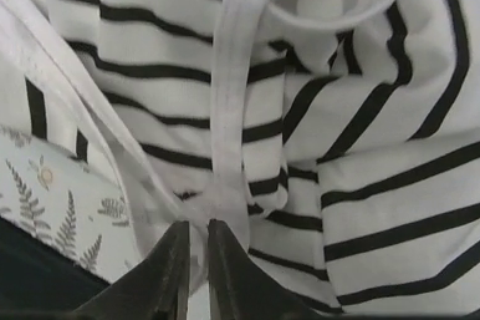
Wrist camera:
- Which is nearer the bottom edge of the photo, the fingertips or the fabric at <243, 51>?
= the fingertips
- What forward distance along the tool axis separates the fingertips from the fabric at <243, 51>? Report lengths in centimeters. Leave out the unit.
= 2.8
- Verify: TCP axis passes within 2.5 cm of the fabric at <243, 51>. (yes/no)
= no
